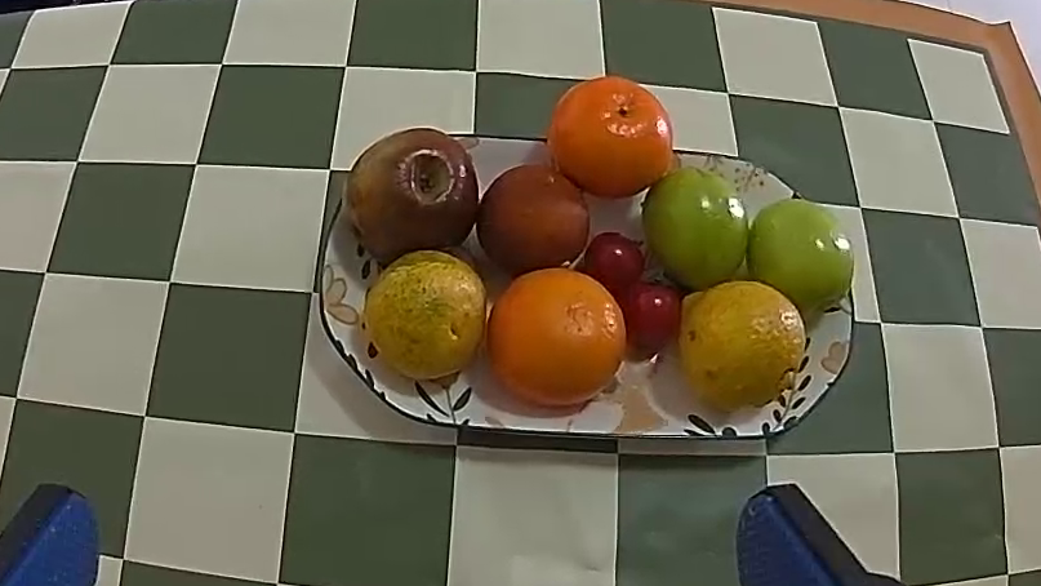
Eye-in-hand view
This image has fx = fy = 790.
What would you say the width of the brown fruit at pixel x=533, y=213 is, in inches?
2.1 in
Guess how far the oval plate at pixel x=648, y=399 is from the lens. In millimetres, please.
375 mm
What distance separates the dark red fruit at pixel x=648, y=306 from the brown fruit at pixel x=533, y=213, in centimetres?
7.4 cm
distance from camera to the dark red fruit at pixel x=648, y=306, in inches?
14.8 in
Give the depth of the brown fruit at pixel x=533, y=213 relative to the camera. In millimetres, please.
370 mm
